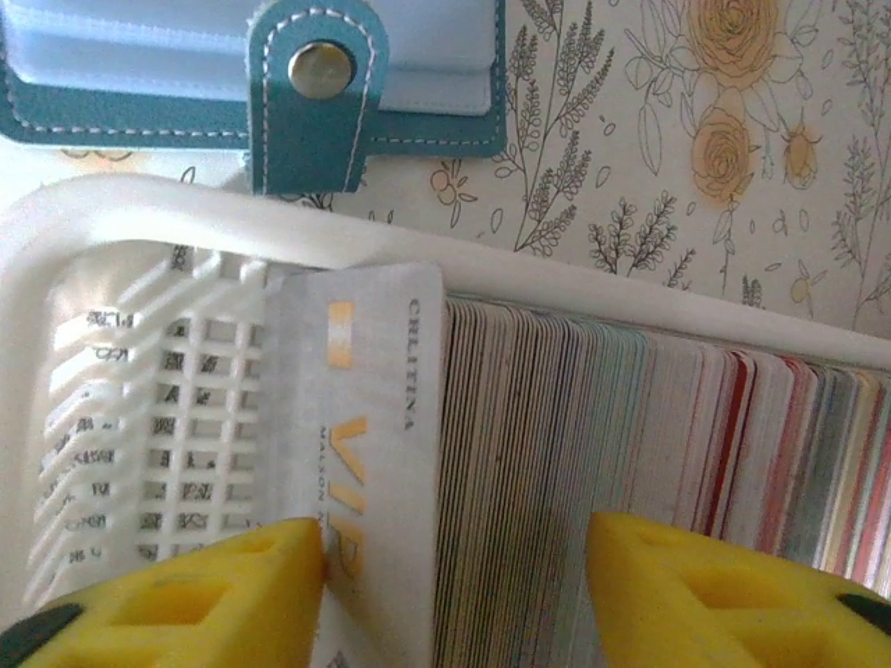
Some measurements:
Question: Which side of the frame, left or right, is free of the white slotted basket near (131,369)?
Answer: right

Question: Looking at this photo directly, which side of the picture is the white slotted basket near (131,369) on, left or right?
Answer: left

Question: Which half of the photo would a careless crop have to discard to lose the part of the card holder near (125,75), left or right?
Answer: left

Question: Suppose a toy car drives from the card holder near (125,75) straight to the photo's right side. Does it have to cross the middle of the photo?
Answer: yes

